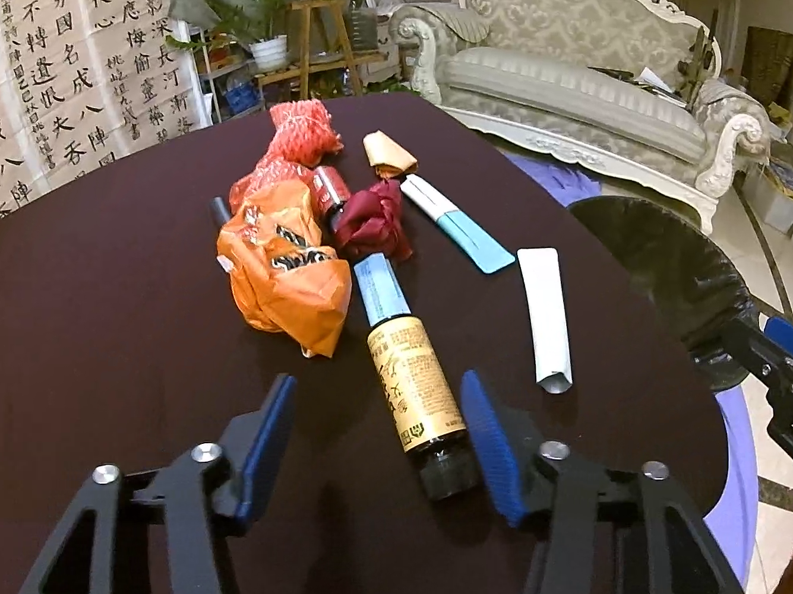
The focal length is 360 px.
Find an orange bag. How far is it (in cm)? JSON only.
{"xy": [290, 283], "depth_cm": 14.1}
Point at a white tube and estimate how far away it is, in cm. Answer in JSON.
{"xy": [537, 264], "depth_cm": 18.7}
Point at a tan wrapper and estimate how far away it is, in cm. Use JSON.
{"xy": [389, 158], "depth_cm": 24.7}
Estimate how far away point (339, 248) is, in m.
0.185
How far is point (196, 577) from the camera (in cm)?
3.9
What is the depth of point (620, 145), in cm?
121.9
